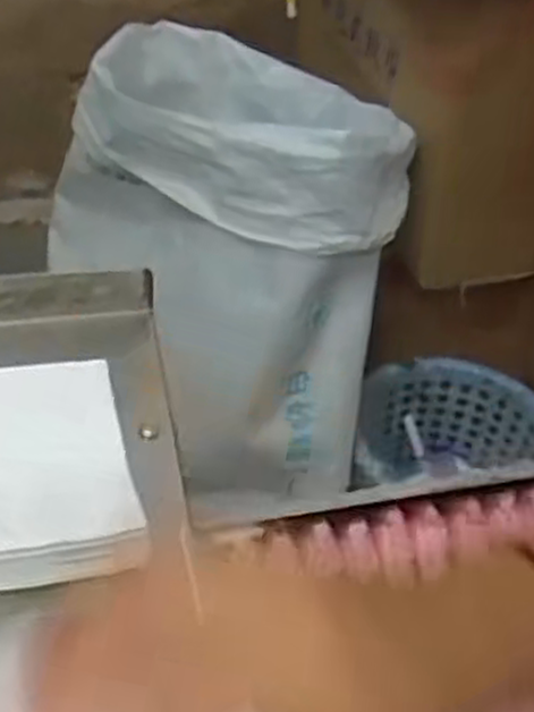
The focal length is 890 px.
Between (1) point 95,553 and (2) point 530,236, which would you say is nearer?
(1) point 95,553

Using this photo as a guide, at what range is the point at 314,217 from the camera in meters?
0.819

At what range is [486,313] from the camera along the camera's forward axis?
3.958ft

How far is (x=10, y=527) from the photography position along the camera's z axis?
340 mm

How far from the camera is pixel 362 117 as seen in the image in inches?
42.43

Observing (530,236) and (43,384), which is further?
(530,236)

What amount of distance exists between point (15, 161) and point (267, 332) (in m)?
0.987

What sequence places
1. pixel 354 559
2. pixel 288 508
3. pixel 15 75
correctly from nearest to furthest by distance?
pixel 354 559 → pixel 288 508 → pixel 15 75

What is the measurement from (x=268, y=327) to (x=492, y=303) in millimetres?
439

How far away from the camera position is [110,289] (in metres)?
0.467

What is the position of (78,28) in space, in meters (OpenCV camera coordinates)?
(-0.327, -0.567, 1.488)

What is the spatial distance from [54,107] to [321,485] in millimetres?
972

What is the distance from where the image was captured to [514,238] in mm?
1047

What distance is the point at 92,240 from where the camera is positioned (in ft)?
3.473

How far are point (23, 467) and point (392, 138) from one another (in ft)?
1.855

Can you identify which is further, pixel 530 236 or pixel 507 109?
pixel 530 236

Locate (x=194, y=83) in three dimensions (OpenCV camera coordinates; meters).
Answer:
(-0.093, -0.347, 1.098)

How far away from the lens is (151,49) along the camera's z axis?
105.9cm

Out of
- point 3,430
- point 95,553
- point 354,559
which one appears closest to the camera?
point 95,553

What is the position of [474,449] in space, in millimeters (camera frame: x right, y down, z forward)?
(278, 123, 1204)

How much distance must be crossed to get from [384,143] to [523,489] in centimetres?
44.2

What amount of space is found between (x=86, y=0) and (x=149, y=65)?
1.570ft

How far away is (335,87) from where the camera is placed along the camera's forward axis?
41.72 inches
